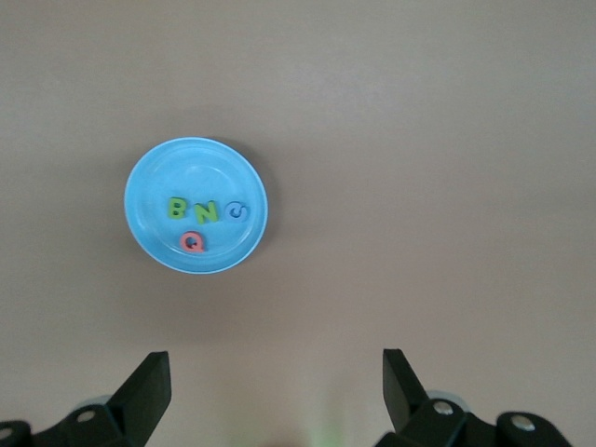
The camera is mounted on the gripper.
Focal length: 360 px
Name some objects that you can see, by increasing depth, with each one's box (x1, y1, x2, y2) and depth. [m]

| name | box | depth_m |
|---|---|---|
| blue plate | [124, 137, 268, 274] | 0.520 |
| green letter | [195, 201, 219, 224] | 0.521 |
| green letter | [168, 197, 187, 219] | 0.522 |

